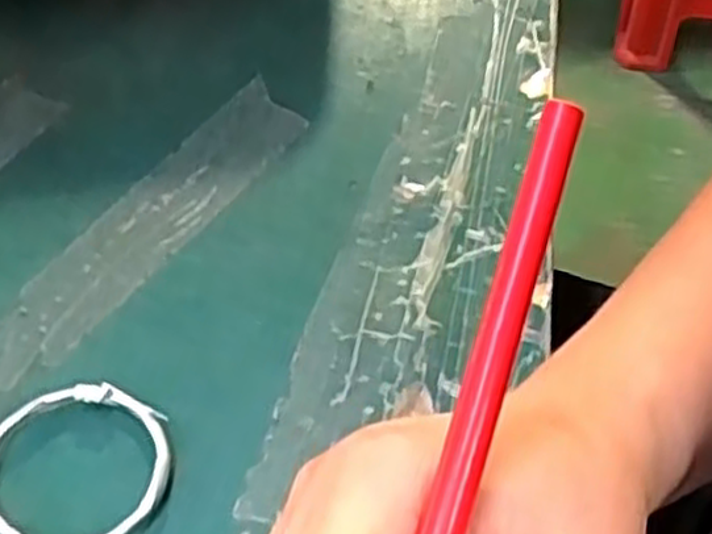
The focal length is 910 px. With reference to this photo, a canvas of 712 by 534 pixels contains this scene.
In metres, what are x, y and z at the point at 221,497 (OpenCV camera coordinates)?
(-0.046, 0.079, 0.337)

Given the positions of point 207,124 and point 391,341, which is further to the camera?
point 207,124

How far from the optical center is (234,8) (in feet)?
1.539

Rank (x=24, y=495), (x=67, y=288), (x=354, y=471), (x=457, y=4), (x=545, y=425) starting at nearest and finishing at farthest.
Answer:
(x=354, y=471)
(x=545, y=425)
(x=24, y=495)
(x=67, y=288)
(x=457, y=4)

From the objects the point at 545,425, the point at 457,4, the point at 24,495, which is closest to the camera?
the point at 545,425

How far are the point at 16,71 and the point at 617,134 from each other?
0.996 meters

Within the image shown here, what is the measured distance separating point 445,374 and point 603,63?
111.9 centimetres

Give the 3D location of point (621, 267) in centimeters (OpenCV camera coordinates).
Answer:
(35.2, 0.1, 119.3)

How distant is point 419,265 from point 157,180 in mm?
129

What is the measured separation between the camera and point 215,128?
0.427m

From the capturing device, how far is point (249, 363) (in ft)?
1.185

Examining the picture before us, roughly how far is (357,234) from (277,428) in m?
0.086

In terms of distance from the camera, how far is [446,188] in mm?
391

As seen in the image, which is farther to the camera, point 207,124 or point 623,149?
point 623,149

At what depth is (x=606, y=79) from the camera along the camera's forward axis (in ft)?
4.406

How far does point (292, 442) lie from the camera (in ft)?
1.125

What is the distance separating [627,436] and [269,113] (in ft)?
0.858

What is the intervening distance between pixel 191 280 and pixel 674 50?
113.1cm

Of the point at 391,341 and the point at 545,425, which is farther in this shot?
the point at 391,341

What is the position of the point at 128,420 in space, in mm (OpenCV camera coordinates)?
(-82, 55, 354)

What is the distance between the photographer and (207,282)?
15.10 inches

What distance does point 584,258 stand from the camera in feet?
3.923

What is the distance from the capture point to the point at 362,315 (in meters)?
0.365
